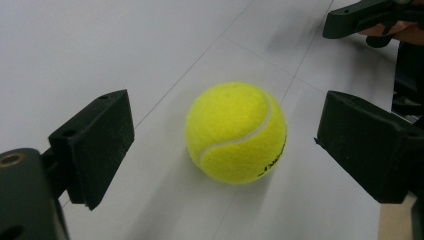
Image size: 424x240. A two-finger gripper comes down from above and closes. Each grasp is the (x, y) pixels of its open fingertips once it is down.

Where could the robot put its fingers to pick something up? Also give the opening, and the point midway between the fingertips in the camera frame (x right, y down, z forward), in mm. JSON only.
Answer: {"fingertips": [[177, 102], [288, 175]], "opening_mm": 88, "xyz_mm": [13, 12, 144]}

